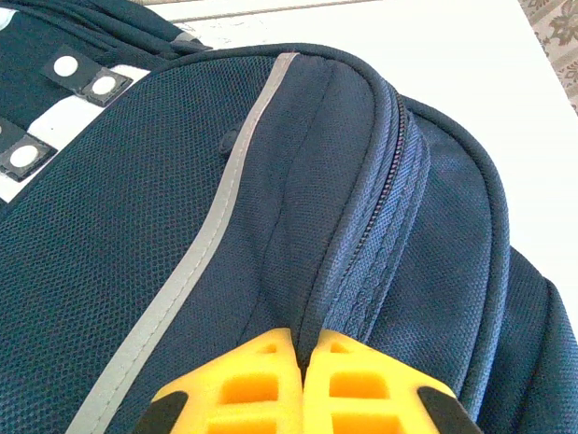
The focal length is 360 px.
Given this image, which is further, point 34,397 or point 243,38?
point 243,38

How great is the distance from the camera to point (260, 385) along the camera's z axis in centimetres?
7.2

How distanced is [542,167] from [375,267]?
0.51 metres

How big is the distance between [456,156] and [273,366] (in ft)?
0.33

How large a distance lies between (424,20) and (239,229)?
48.6 cm

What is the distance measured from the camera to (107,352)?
126 millimetres

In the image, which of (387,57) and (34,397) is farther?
(387,57)

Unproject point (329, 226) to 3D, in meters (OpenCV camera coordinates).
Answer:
(0.010, 0.002, 0.095)

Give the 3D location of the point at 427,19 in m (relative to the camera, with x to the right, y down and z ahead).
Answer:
(0.187, -0.268, 0.484)

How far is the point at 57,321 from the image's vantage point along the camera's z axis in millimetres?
132

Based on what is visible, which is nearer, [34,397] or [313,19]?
[34,397]

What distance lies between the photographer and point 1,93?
0.29m

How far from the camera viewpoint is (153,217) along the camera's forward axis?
14.3 cm

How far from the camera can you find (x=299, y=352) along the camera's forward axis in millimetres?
79

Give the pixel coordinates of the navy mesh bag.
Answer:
(180, 205)

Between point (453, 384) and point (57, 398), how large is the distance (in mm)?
125

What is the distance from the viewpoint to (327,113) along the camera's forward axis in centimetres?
11.6

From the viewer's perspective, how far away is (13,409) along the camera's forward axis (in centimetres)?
12.0
